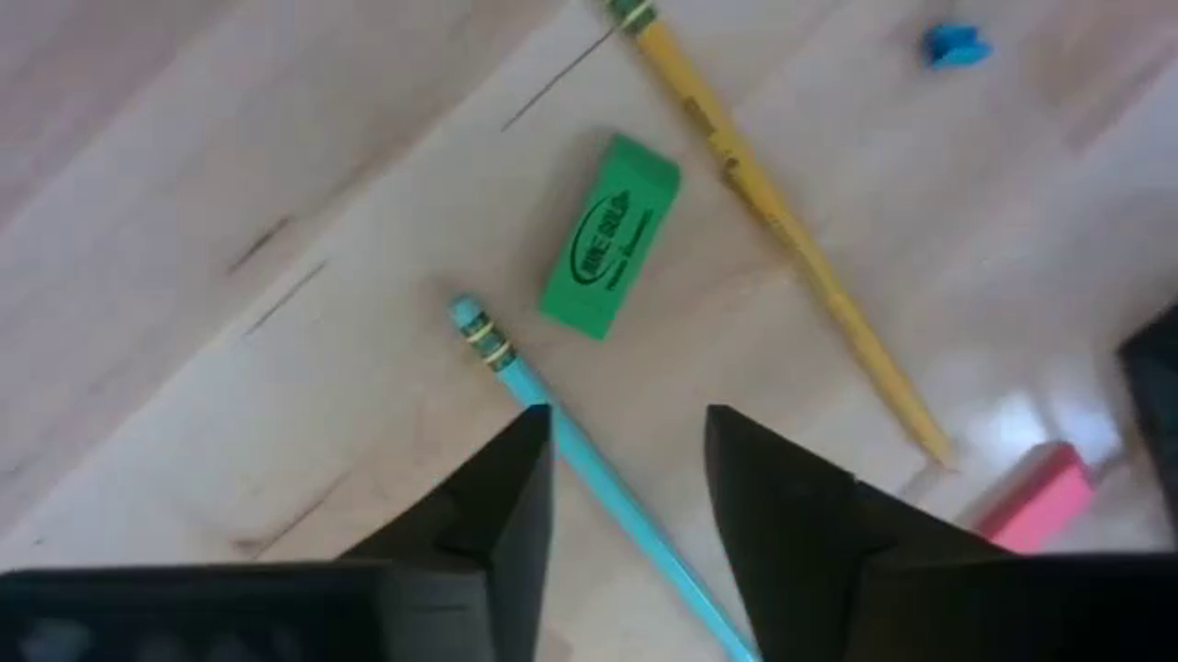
If I drew a straight line from the green eraser near (x=608, y=262) to the teal pencil near (x=589, y=467), how long would it be (centimeters)? Reply in plain English.
It comes to 5.7 centimeters.
Which of the yellow pencil near (x=783, y=221) and the pink eraser near (x=1031, y=497) is at the greater distance from the camera? Reply in plain English.
The pink eraser.
What's the physical length of the green eraser near (x=608, y=262) (centimeters)? Reply in plain English.
It measures roughly 4.9 centimeters.
Looking at the picture, what's the actual width of the green eraser near (x=608, y=262) (centimeters)? Reply in plain English.
My estimate is 2.0 centimeters.
